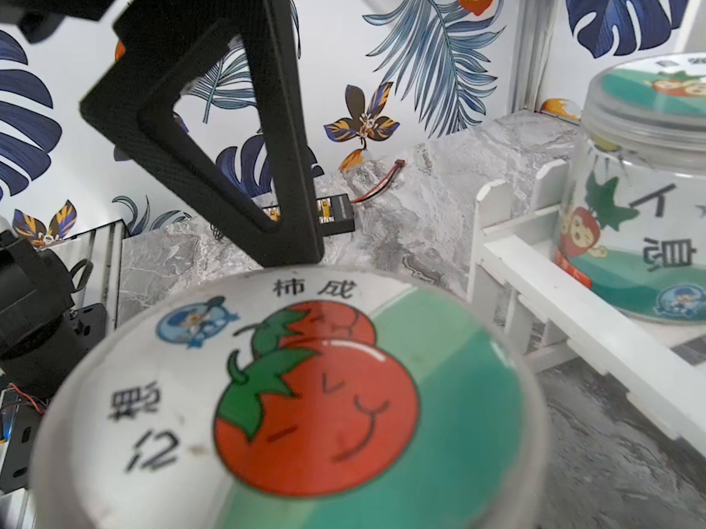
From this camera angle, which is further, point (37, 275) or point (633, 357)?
point (37, 275)

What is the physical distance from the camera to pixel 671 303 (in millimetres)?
195

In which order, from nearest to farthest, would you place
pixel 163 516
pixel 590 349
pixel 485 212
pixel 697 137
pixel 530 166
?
1. pixel 163 516
2. pixel 697 137
3. pixel 590 349
4. pixel 485 212
5. pixel 530 166

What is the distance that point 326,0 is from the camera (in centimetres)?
58.9

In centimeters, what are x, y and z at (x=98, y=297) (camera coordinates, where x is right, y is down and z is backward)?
(-31.1, 3.8, -46.5)

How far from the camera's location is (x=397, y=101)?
709 mm

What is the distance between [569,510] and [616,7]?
631 millimetres

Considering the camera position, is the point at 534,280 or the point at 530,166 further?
the point at 530,166

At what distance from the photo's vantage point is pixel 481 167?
62.6 centimetres

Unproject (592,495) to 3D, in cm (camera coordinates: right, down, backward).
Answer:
(14.9, 13.7, -27.7)

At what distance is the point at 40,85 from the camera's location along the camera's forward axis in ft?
1.56

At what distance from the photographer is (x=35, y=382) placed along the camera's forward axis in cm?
32.0

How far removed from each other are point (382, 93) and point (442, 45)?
0.380 ft

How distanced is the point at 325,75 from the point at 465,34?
244 millimetres

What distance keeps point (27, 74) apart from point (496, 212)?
22.05 inches

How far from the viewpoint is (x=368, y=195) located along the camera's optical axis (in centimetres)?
59.3

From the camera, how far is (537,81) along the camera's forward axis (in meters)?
0.77

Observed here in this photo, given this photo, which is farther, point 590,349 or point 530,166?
point 530,166

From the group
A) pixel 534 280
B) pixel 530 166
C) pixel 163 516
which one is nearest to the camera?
pixel 163 516

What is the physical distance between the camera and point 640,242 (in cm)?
18.7

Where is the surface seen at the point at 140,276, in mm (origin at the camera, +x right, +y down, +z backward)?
(-271, 14, -490)

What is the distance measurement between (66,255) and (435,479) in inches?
25.44

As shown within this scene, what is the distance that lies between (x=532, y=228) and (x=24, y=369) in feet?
1.29
